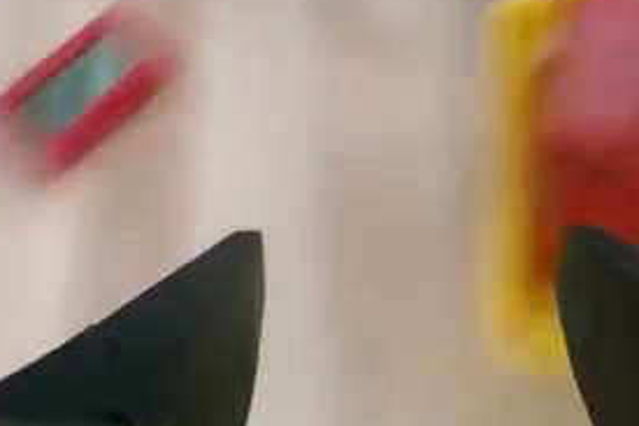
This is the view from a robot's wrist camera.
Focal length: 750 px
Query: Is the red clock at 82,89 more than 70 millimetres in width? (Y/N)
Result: N.
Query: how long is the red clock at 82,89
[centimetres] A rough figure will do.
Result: 7 centimetres.
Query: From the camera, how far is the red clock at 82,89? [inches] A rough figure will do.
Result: 11 inches.
